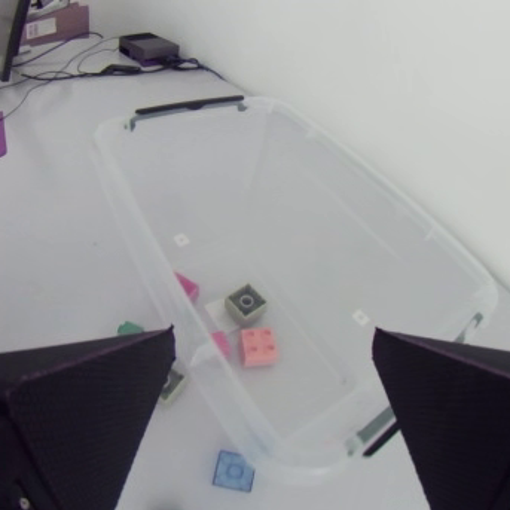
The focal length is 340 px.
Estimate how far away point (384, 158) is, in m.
0.581
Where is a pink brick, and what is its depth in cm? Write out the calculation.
Position in the image: (259, 348)
Endpoints: (258, 329), (260, 365)
Apparent size = √((260 − 258)² + (365 − 329)²) = 36 px
Physical size ≈ 3.4 cm
Distance = focal length × physical size ÷ apparent size = 340 × 3.4 ÷ 36 = 32.1 cm
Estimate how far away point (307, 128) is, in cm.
29.7
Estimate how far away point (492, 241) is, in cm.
47.9
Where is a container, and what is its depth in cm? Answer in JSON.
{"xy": [250, 205], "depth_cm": 39.2}
